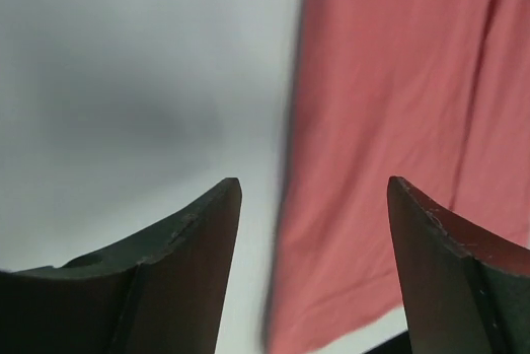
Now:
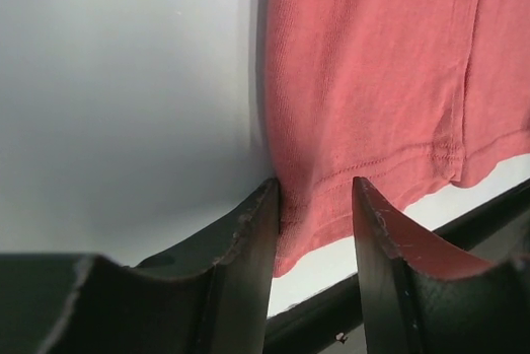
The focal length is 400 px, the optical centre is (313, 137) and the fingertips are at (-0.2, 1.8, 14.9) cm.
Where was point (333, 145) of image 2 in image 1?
[323, 285]
